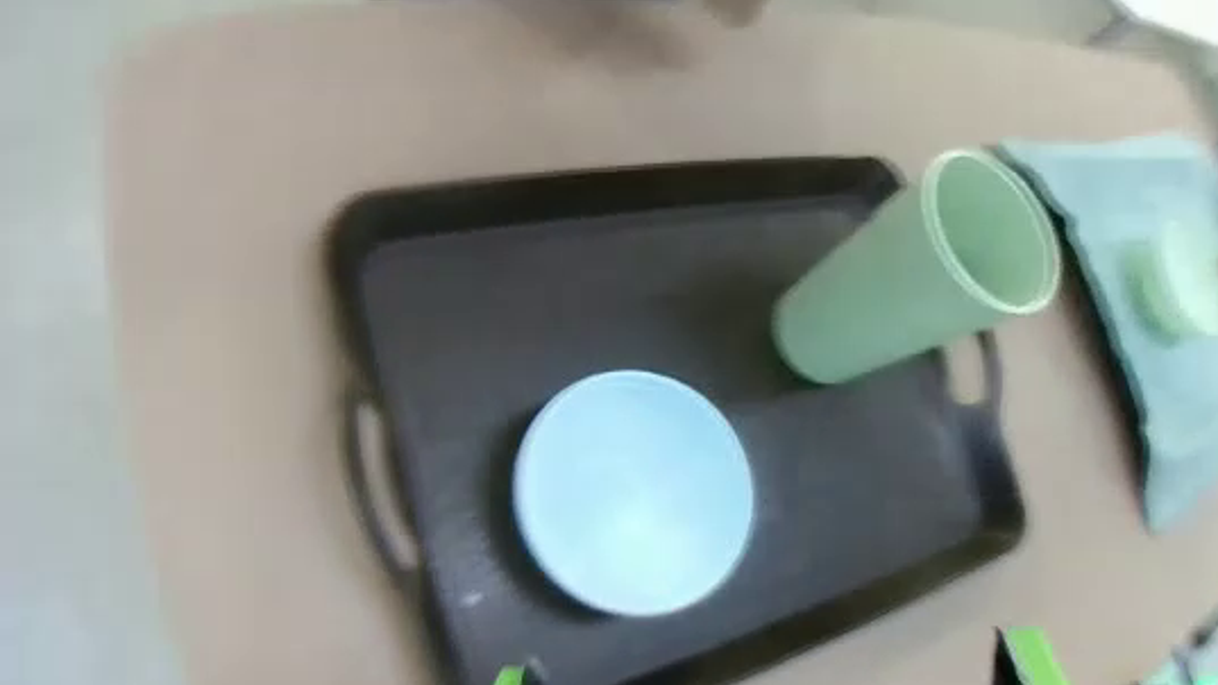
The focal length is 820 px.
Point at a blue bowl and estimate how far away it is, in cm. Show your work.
Location: (631, 493)
Endpoints: (632, 370), (632, 618)
Span in the image = 618 − 370 = 248 px
Physical span ≈ 12.3 cm
Depth = focal length × physical span / span in the image = 820 × 12.3 / 248 = 40.7 cm
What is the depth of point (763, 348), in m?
0.534
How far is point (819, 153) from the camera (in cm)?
63.7
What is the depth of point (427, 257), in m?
0.426
